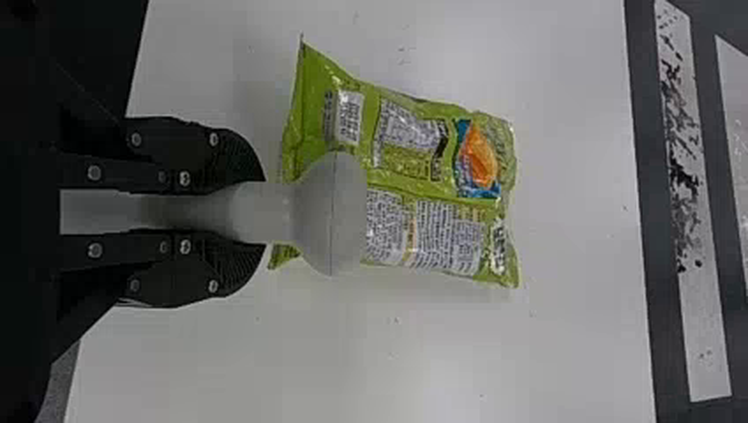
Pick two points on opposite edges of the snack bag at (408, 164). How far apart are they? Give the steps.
Real size ≈ 13.8 cm
Edges: (390, 264), (421, 99)
Apparent size = √((421 - 390)² + (264 - 99)²) = 168 px
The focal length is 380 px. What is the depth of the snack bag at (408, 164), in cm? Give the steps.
Distance = focal length · real size / apparent size = 380 · 13.8 / 168 = 31.2 cm
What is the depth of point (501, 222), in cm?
34.6
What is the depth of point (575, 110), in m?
0.489
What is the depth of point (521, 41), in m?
0.460
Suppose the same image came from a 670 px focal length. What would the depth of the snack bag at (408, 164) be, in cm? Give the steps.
Distance = focal length · real size / apparent size = 670 · 13.8 / 168 = 55.0 cm
